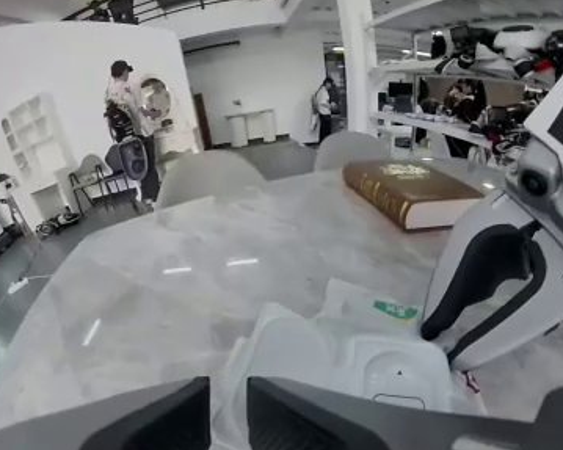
How far back from the lens is the surface at (107, 190)? A rough figure will do.
approximately 3.0 meters

How far back from the lens is the surface at (441, 196)? A rough figure will do.
approximately 0.3 meters

How far back from the lens is the surface at (176, 74)? A rough figure will do.
approximately 2.8 meters

